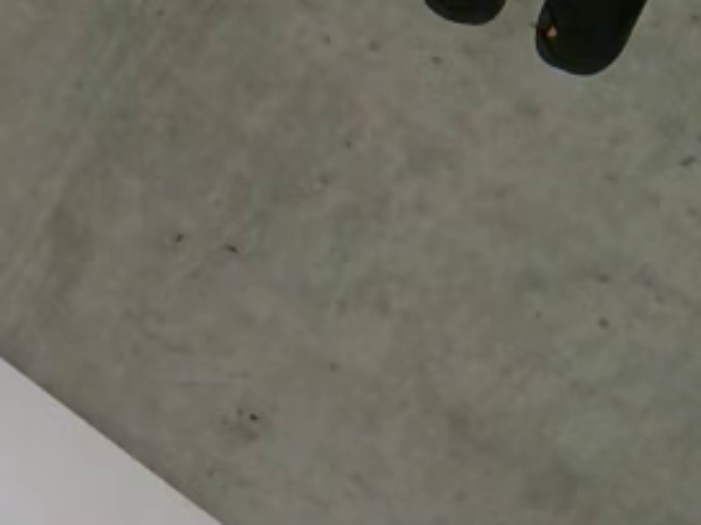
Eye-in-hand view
pixel (148, 428) camera depth:
28 inches.
pixel (96, 93) / pixel (282, 328) distance:
8 inches.
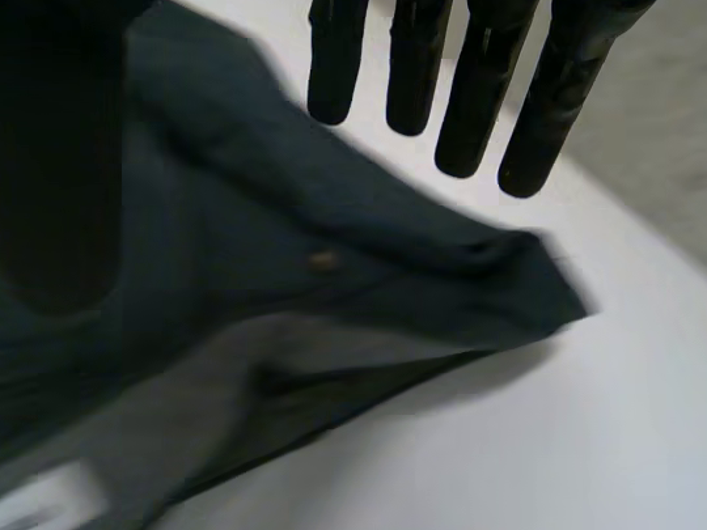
pixel (657, 88) camera depth:
24 inches.
pixel (541, 257) / pixel (642, 131) distance:
15 inches.
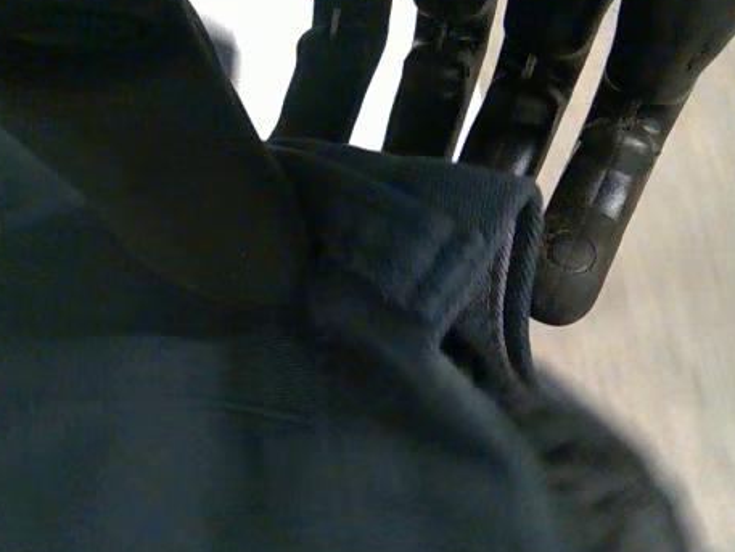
pixel (677, 211) camera depth:
25 inches.
pixel (621, 361) / pixel (716, 436) distance:
4 inches.
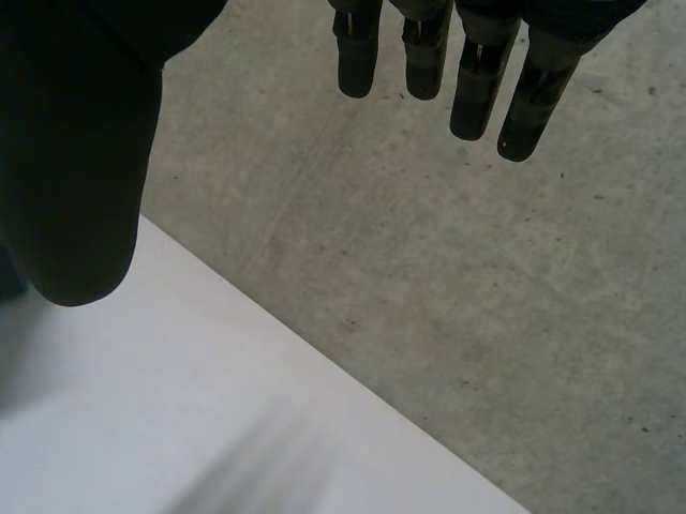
pixel (509, 273) camera depth:
25 inches.
pixel (328, 196) / pixel (672, 131) distance:
19 inches.
